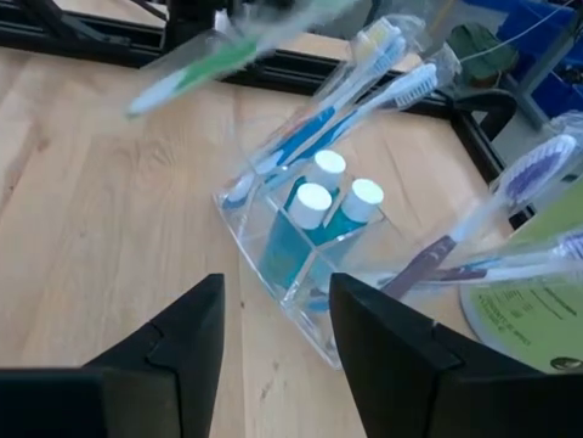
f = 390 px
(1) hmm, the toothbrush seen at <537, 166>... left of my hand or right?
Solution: right
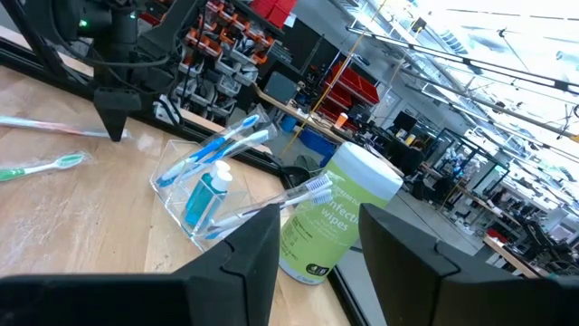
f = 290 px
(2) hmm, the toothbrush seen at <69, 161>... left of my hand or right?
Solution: left
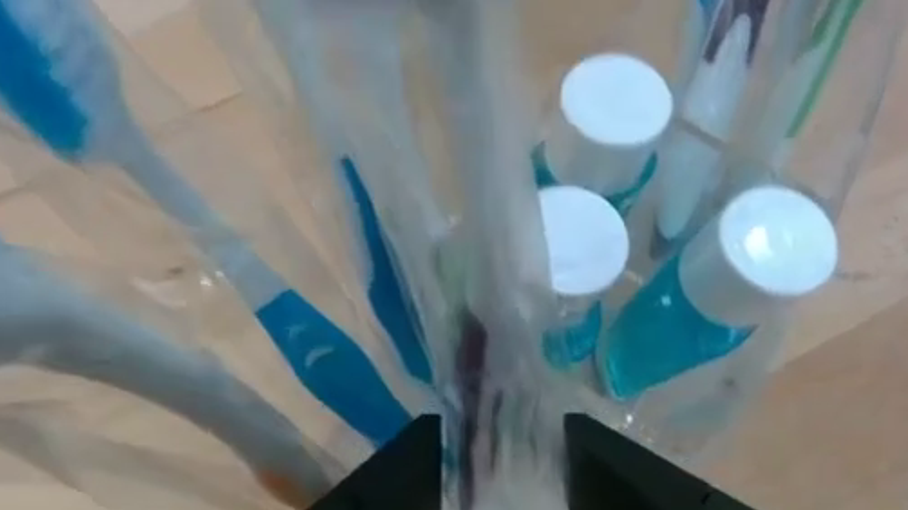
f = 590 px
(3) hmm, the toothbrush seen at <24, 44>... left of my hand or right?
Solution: left
